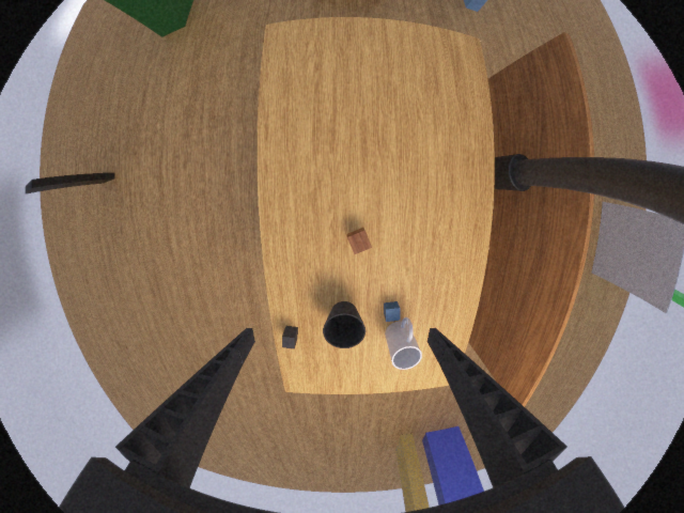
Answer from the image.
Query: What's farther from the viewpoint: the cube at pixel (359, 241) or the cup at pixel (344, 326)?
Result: The cup
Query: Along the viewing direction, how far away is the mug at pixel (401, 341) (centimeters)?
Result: ~46.4 cm
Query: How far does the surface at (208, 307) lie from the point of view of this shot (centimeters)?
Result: ~158.1 cm
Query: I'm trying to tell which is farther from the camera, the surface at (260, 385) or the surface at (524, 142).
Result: The surface at (260, 385)
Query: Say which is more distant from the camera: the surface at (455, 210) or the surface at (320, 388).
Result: The surface at (320, 388)
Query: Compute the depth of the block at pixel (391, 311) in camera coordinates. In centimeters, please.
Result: ~49.5 cm
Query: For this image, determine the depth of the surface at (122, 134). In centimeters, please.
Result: ~117.4 cm
